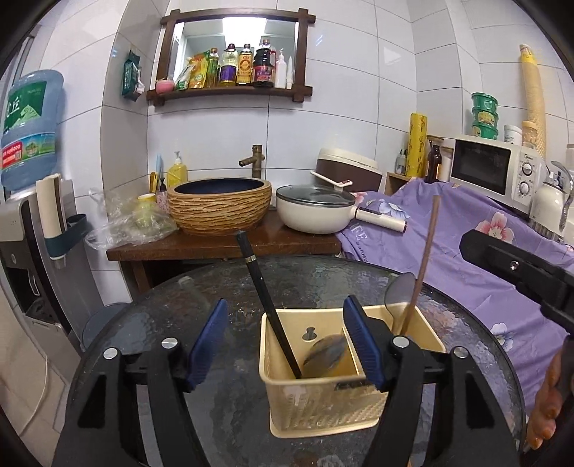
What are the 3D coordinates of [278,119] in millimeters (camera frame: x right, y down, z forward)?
(-37, -576, 927)

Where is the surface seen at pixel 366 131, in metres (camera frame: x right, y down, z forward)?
(0.428, -0.591, 1.022)

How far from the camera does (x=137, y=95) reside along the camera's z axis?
0.548 meters

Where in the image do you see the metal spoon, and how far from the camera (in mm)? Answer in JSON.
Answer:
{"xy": [328, 354], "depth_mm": 181}

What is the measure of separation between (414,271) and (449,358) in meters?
0.646

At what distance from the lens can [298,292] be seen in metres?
0.458

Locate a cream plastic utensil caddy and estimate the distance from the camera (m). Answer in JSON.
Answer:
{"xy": [323, 406], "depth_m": 0.136}

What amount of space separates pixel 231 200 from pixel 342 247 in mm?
379

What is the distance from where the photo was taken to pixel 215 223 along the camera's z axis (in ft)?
2.114

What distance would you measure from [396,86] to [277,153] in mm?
834

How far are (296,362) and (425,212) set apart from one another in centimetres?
87.6

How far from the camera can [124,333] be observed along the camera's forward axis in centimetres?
29.0

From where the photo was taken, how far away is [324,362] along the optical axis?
7.14 inches

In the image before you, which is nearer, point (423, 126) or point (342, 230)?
point (342, 230)

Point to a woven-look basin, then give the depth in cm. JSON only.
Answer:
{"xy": [220, 207], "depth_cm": 61.6}

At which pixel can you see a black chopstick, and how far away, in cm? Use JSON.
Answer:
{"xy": [266, 298], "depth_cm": 16.7}

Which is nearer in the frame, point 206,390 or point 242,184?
point 206,390

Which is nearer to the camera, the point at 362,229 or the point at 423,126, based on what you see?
the point at 362,229

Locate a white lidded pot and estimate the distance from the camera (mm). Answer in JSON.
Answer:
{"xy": [313, 212], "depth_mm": 667}

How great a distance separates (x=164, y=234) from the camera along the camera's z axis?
653 millimetres

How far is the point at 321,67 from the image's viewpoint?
0.839 m

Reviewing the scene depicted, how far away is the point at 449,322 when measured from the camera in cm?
34.6
